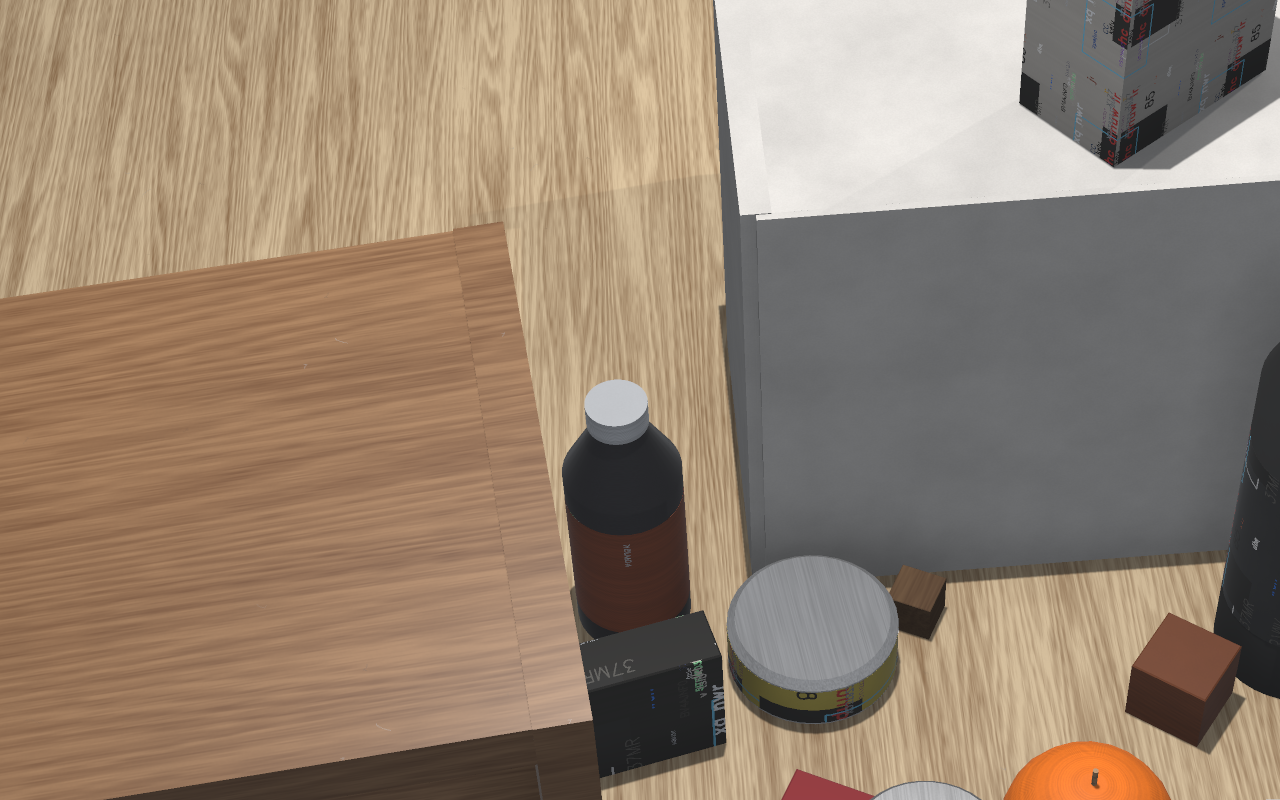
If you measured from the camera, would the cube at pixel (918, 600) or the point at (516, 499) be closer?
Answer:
The point at (516, 499)
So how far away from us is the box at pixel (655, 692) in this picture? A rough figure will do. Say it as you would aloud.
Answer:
One thousand one hundred seventy-four millimetres
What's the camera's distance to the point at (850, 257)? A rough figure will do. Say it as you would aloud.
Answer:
One thousand one hundred eighteen millimetres
